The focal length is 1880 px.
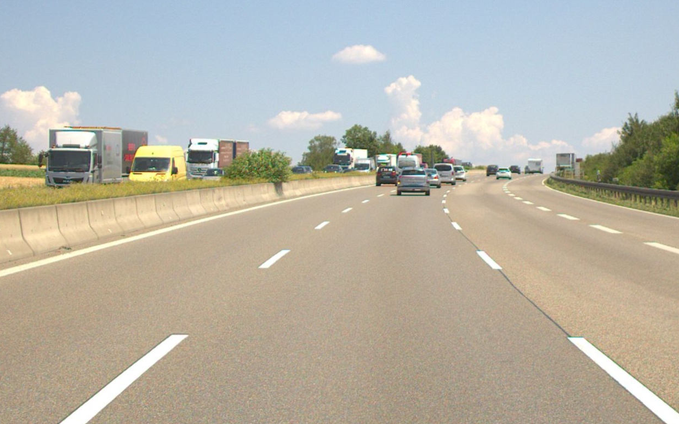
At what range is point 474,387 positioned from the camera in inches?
521

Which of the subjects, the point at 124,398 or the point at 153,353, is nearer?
the point at 124,398

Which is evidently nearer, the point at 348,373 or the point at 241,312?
the point at 348,373

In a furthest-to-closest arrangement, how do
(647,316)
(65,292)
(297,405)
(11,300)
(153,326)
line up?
(65,292)
(11,300)
(647,316)
(153,326)
(297,405)

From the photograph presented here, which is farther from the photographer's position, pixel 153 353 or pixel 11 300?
pixel 11 300

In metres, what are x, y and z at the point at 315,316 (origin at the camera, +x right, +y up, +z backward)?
(-0.24, -1.07, -19.34)

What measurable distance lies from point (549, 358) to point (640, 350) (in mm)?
1210

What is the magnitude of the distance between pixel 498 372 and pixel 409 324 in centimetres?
445

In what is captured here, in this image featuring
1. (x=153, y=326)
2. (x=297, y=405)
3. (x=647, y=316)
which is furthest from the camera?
(x=647, y=316)

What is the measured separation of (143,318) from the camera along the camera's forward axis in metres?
18.9

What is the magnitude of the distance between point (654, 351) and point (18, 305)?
7.81 metres

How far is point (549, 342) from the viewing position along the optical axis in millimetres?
16700

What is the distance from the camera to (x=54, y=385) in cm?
1320

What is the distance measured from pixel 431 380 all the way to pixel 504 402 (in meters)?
1.31

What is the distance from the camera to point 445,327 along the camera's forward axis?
18304 millimetres

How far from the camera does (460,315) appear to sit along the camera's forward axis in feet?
63.9

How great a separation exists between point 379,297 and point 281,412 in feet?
34.5

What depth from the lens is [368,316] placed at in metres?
19.4

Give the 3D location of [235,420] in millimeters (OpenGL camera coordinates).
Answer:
(-628, -1261, -11436)

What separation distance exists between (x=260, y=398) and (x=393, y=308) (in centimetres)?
782

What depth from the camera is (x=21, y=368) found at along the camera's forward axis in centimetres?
1414

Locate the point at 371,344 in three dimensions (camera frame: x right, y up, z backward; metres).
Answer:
(0.28, -1.15, -16.37)

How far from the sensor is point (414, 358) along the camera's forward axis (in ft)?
50.0
